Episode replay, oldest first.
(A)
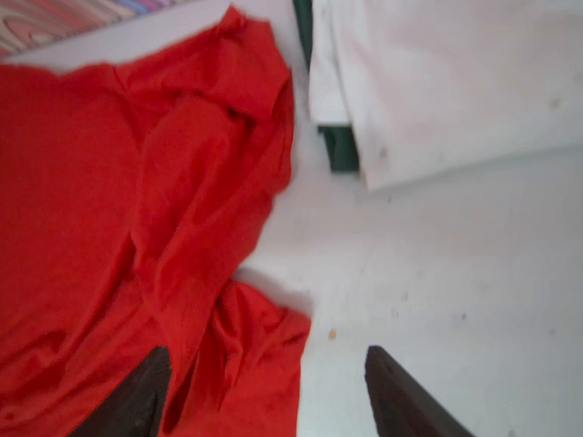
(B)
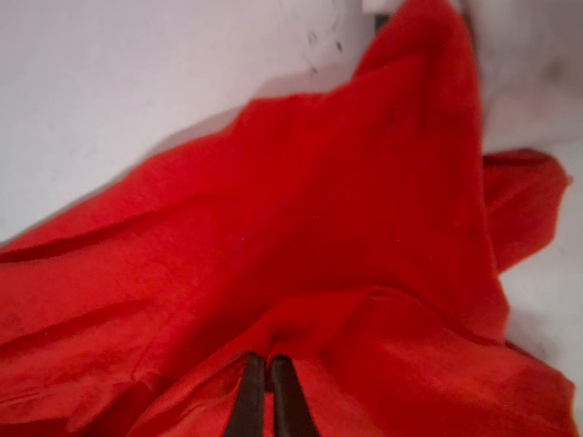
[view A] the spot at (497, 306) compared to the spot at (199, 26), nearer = the spot at (497, 306)
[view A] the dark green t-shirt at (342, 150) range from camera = 22.9 centimeters
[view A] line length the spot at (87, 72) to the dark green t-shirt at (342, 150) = 31.7 centimeters
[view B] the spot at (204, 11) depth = 14.0 centimeters
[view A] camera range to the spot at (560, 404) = 19.2 centimeters
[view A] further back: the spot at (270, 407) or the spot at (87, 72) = the spot at (87, 72)
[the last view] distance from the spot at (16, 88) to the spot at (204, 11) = 14.6 centimeters
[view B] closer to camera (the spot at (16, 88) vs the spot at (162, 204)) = the spot at (162, 204)
